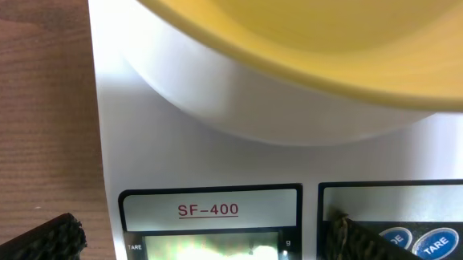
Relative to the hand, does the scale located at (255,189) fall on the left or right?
Right
